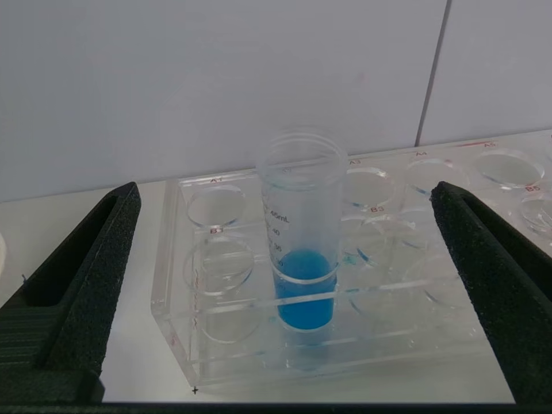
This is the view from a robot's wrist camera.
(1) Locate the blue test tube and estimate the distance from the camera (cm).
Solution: (302, 241), 13.9 centimetres
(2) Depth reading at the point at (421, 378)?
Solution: From where the picture was taken, the point at (421, 378) is about 19.7 centimetres away.
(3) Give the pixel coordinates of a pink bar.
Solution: I'd need a view that shows the pink bar, and this one doesn't.
